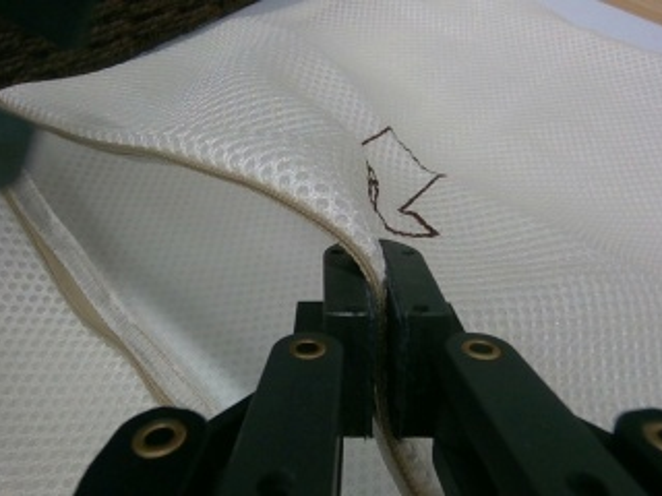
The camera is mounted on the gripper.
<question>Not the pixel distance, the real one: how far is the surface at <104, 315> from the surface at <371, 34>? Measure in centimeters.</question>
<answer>Estimated: 21.9 cm.</answer>
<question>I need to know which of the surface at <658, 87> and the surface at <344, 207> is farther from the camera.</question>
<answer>That's the surface at <658, 87>.</answer>
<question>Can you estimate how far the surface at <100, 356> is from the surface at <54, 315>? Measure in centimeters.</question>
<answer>The distance is about 1.7 cm.</answer>
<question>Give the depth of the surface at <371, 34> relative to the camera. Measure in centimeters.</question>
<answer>About 26.6 cm.</answer>
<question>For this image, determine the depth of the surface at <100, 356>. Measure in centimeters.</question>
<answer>12.2 cm or so.</answer>
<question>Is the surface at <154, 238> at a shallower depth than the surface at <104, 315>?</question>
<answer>No</answer>
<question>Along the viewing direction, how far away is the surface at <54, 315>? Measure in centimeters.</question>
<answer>The depth is 12.4 cm.</answer>
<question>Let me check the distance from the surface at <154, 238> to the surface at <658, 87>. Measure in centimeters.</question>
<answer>Close to 26.8 cm.</answer>
